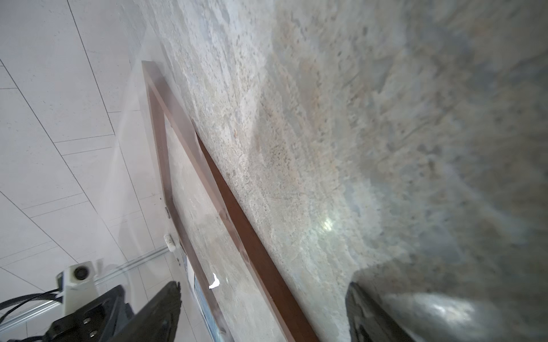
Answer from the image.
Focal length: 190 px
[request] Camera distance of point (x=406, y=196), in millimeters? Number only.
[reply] 66
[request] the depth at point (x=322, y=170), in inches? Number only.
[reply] 3.6
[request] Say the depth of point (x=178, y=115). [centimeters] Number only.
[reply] 23.0
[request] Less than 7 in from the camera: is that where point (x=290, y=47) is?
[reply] Yep.
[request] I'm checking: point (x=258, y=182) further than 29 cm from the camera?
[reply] Nope.
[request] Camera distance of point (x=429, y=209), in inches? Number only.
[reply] 2.4
